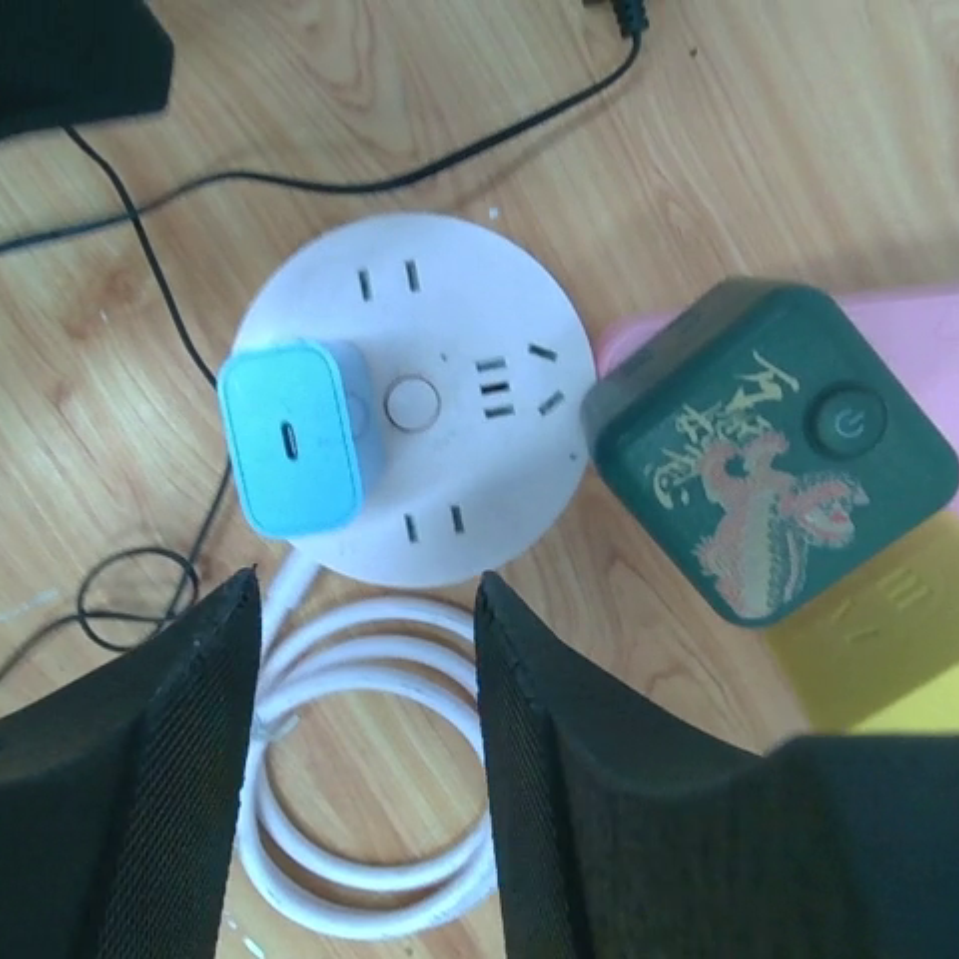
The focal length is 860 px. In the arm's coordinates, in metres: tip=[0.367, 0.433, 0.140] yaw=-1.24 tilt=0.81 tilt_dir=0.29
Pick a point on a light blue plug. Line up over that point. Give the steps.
Light blue plug: pixel (294, 388)
Going straight down, the gripper lands at: (368, 528)
Offset right in the image ~ -0.015 m
Offset up in the image ~ 0.036 m
Image right, in the arm's axes = (cos(yaw), sin(yaw)) = (cos(-1.24), sin(-1.24)) = (0.325, -0.946)
Image up, in the arm's axes = (-sin(yaw), cos(yaw)) = (0.946, 0.325)
Move = offset right * image right + offset up * image up = -0.015 * (0.325, -0.946) + 0.036 * (0.946, 0.325) = (0.029, 0.026) m
Target = tip + move = (0.367, 0.433) + (0.029, 0.026) = (0.396, 0.459) m
Distance to move = sqrt(0.029**2 + 0.026**2) = 0.039 m
Already lined up (within 0.02 m)? 0.039 >= 0.02, so no
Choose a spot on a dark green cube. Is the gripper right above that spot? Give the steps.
Dark green cube: pixel (772, 454)
Going straight down, the gripper lands at: (368, 528)
Offset right in the image ~ 0.081 m
Offset up in the image ~ 0.022 m
Image right, in the arm's axes = (cos(yaw), sin(yaw)) = (cos(-1.24), sin(-1.24)) = (0.325, -0.946)
Image up, in the arm's axes = (-sin(yaw), cos(yaw)) = (0.946, 0.325)
Move = offset right * image right + offset up * image up = 0.081 * (0.325, -0.946) + 0.022 * (0.946, 0.325) = (0.047, -0.069) m
Target = tip + move = (0.367, 0.433) + (0.047, -0.069) = (0.414, 0.364) m
Distance to move = sqrt(0.047**2 + (-0.069)**2) = 0.083 m
Lined up (within 0.02 m)? 0.083 >= 0.02, so no
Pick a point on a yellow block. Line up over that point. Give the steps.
Yellow block: pixel (948, 644)
Going straight down, the gripper lands at: (368, 528)
Offset right in the image ~ 0.123 m
Offset up in the image ~ -0.019 m
Image right, in the arm's axes = (cos(yaw), sin(yaw)) = (cos(-1.24), sin(-1.24)) = (0.325, -0.946)
Image up, in the arm's axes = (-sin(yaw), cos(yaw)) = (0.946, 0.325)
Move = offset right * image right + offset up * image up = 0.123 * (0.325, -0.946) + (-0.019) * (0.946, 0.325) = (0.022, -0.123) m
Target = tip + move = (0.367, 0.433) + (0.022, -0.123) = (0.389, 0.310) m
Distance to move = sqrt(0.022**2 + (-0.123)**2) = 0.125 m
Already lined up (within 0.02 m)? 0.125 >= 0.02, so no
